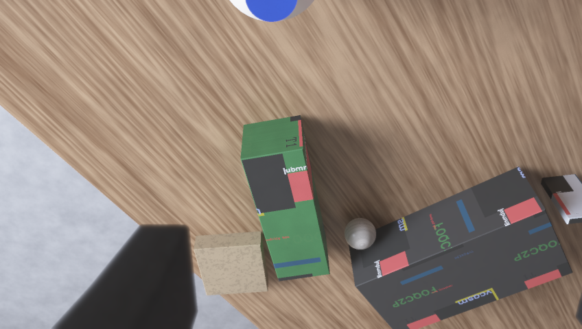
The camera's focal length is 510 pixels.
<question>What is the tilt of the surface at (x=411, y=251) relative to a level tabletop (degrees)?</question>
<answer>90°.</answer>
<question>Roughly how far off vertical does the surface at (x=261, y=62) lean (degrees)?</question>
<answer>90°.</answer>
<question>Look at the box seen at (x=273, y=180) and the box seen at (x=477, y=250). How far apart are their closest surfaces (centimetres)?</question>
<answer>3 cm.</answer>
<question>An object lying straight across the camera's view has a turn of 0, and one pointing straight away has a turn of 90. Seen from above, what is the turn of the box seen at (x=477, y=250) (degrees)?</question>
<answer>32°.</answer>
